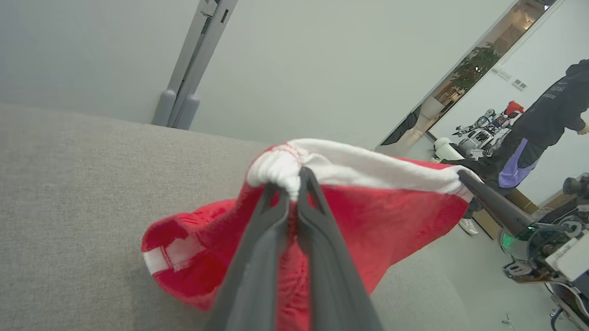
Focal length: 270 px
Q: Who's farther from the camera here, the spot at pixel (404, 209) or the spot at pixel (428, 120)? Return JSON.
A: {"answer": "spot at pixel (428, 120)"}
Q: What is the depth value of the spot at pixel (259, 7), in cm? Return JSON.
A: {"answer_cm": 68.7}
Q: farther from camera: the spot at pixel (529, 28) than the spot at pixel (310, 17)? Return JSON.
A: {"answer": true}
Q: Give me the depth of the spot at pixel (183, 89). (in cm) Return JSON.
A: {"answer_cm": 76.4}
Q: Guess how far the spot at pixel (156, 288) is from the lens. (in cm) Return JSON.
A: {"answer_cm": 24.3}
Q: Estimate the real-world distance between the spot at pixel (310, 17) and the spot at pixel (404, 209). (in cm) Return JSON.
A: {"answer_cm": 76.1}
